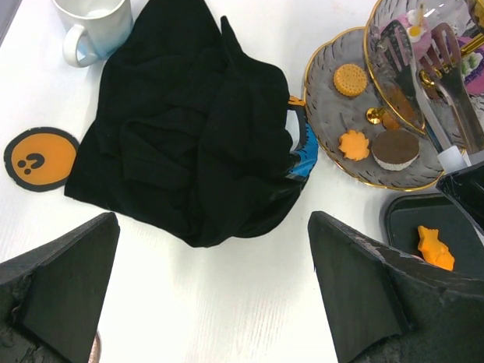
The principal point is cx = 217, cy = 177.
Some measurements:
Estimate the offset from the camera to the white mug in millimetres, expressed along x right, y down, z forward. [-132, -173, 387]
